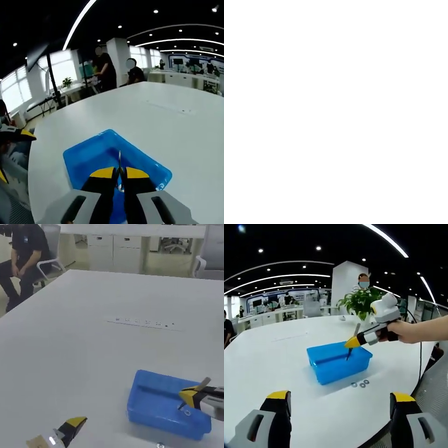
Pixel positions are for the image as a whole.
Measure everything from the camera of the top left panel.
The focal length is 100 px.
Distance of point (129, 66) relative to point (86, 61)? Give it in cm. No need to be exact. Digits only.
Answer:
96
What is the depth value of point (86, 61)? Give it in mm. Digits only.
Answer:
1687
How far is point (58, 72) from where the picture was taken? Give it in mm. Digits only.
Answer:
3375
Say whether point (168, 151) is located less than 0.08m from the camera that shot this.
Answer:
No.
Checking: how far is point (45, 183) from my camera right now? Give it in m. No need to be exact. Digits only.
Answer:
0.15
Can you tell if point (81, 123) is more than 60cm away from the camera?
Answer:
No.
